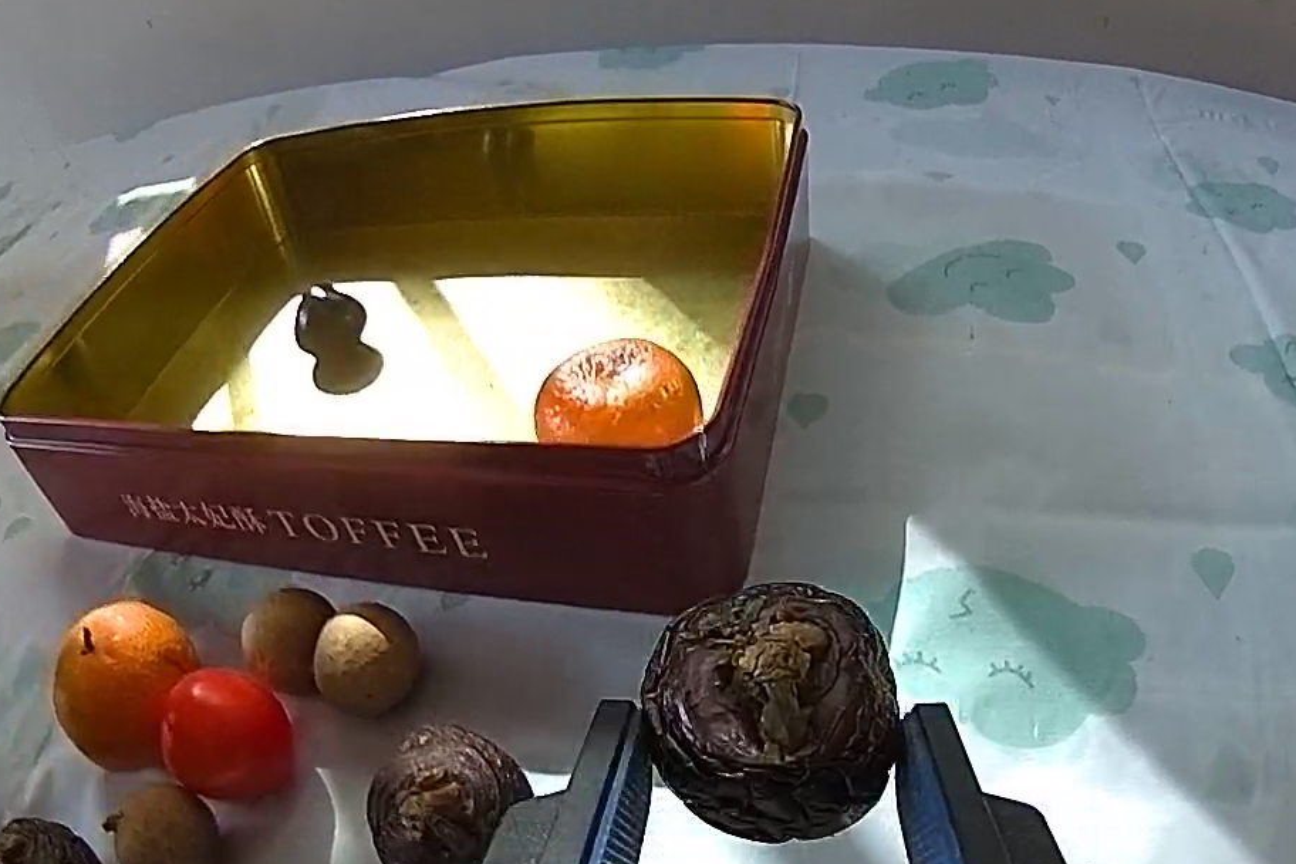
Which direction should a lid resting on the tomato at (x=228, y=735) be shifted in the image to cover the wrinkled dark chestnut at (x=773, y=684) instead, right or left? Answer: right
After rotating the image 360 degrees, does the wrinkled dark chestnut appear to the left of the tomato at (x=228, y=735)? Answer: no
